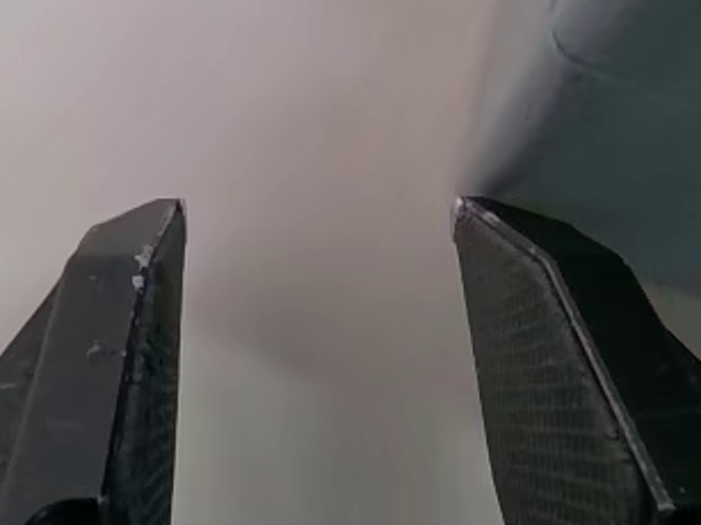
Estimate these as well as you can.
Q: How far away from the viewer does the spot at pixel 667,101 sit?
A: 71 millimeters
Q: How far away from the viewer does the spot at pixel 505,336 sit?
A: 87 millimeters
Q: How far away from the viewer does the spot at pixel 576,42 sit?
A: 67 millimeters
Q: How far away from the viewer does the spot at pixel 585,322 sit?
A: 72 millimeters
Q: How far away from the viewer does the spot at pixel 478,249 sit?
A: 94 millimeters
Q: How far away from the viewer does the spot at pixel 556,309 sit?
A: 75 millimeters
